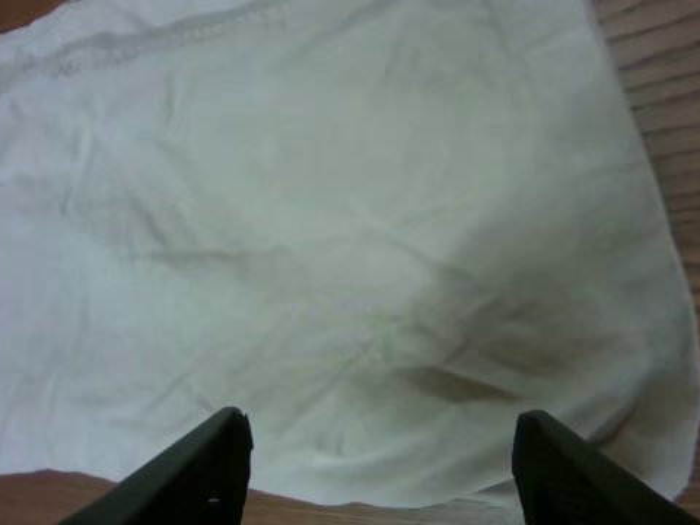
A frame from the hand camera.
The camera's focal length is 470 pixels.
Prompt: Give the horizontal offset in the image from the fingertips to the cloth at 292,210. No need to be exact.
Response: Left: 0.05 metres

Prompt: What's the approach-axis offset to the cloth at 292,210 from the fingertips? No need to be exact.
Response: Roughly 0.16 metres

